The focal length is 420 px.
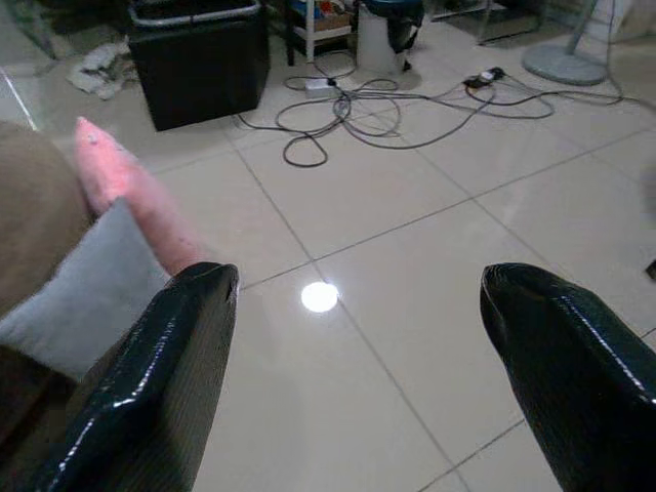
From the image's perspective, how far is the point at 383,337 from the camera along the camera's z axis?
2.974 feet

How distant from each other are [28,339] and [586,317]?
593mm

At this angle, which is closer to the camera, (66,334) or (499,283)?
(499,283)

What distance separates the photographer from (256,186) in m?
1.21

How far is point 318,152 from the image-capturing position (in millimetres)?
1332

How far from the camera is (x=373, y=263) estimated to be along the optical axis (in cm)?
103.5

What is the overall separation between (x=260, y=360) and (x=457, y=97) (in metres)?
1.25

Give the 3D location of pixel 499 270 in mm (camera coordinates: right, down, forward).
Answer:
(41, 6, 98)

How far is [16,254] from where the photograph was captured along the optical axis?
0.57 metres

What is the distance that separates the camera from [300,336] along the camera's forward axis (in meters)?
0.90

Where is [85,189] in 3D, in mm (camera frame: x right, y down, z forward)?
(-426, -95, 729)

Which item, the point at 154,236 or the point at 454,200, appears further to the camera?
the point at 454,200

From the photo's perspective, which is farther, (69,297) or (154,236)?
(154,236)

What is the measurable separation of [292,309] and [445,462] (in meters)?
0.43

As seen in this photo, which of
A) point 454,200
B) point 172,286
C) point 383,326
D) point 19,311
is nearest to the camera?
point 172,286

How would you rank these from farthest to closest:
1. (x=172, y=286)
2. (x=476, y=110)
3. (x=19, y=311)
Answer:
(x=476, y=110) → (x=19, y=311) → (x=172, y=286)

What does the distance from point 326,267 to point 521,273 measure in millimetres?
935

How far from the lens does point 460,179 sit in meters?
1.26

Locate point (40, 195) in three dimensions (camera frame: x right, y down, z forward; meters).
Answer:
(-0.448, -0.075, 0.647)

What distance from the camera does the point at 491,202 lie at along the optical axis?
47.08 inches

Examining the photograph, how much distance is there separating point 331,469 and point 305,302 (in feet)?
1.15

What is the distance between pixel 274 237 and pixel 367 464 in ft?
1.88

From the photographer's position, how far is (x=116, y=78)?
61.76 inches
